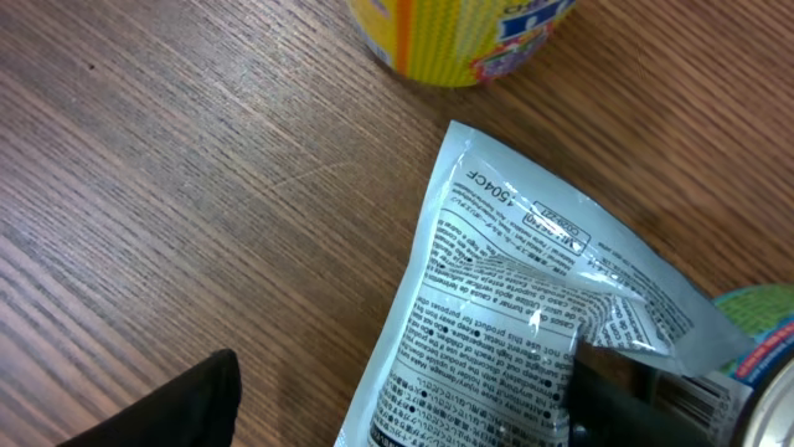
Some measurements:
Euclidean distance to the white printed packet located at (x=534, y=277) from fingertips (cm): 4.0
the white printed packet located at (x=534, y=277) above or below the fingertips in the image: above
